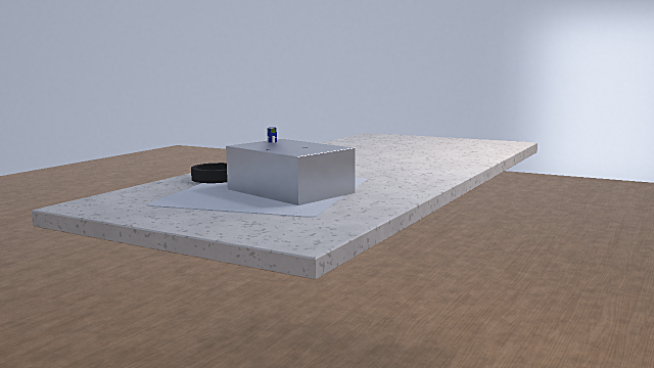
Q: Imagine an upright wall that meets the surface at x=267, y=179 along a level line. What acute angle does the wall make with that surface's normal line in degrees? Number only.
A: 90
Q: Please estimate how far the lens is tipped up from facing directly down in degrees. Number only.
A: 79
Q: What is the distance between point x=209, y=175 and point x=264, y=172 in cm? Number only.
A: 18.2
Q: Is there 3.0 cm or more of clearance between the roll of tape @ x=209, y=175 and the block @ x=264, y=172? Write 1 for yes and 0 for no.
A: 1
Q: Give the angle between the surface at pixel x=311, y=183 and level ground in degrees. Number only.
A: 90
